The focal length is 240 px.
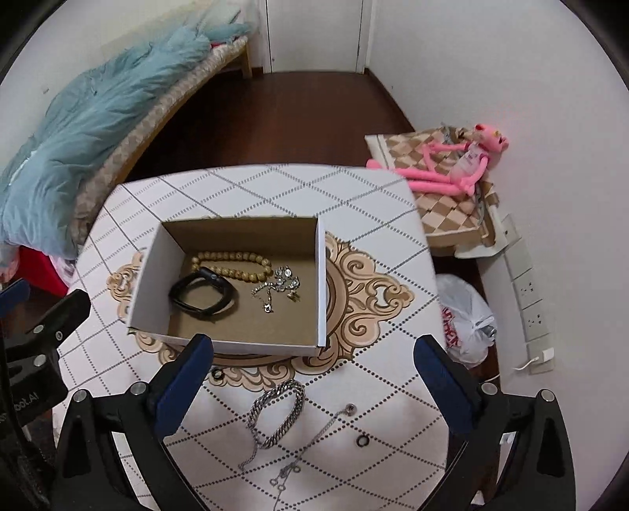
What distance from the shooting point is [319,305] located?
186mm

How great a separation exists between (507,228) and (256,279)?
691 millimetres

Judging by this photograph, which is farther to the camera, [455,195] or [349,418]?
[455,195]

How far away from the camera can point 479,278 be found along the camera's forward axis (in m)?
0.685

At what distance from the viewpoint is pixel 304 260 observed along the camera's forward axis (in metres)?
0.282

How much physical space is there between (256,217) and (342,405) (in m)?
0.204

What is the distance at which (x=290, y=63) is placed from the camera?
5.392 feet

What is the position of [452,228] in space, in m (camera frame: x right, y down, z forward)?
(0.388, -0.107, 0.589)

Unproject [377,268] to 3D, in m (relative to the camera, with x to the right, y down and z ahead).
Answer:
(0.077, 0.001, 0.282)

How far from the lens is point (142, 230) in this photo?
309mm

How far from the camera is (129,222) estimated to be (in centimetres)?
31.8

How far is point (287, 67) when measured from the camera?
168.8 centimetres

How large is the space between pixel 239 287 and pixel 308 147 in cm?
103.5

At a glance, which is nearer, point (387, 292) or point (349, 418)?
point (349, 418)

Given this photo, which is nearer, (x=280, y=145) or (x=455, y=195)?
(x=455, y=195)

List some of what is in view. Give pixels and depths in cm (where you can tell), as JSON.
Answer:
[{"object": "black band", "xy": [203, 294]}, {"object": "open cardboard box", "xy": [321, 283], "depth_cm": 19.4}, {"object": "thin silver chain", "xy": [311, 444]}, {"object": "white plastic bag", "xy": [468, 318], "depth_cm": 52.5}, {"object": "pink plush toy", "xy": [470, 164], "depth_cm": 55.4}, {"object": "wooden bead bracelet", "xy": [232, 264]}]

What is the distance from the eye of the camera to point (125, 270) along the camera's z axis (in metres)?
0.277

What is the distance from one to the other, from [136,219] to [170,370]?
364mm
